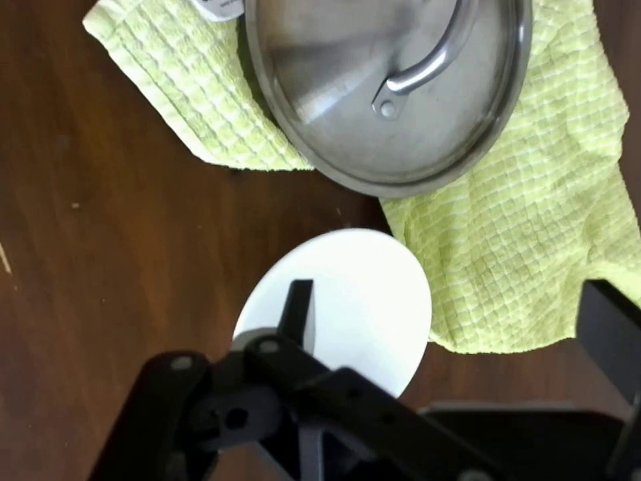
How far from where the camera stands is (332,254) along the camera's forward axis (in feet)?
0.920

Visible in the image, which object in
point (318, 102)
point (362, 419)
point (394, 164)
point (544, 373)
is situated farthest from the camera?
point (544, 373)

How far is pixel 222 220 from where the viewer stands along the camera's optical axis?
0.269 metres

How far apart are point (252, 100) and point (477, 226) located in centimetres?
19.1

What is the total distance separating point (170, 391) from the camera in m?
0.100

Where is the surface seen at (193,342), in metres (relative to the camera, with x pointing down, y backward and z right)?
(0.057, -0.278, -0.070)

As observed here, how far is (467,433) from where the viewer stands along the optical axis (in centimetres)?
8.5

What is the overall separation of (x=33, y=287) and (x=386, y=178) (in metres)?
0.191

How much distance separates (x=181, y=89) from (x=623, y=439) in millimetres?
218

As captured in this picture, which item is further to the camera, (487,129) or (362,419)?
(487,129)

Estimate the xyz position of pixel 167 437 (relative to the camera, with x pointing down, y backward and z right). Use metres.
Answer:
(0.035, -0.088, -0.027)

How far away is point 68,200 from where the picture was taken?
23.3 cm

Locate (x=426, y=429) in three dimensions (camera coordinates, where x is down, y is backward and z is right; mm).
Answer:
(31, -78, 17)

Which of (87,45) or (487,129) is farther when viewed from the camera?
(487,129)

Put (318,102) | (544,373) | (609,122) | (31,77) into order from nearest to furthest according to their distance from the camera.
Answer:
(31,77) → (318,102) → (609,122) → (544,373)

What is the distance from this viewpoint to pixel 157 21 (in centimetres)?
22.1

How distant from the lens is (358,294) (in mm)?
310

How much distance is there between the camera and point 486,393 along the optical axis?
1.384ft

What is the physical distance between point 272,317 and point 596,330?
0.565ft

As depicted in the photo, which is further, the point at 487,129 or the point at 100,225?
the point at 487,129

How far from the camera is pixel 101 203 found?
0.240 m

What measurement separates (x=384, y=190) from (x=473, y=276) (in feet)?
0.353

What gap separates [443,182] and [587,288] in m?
0.168
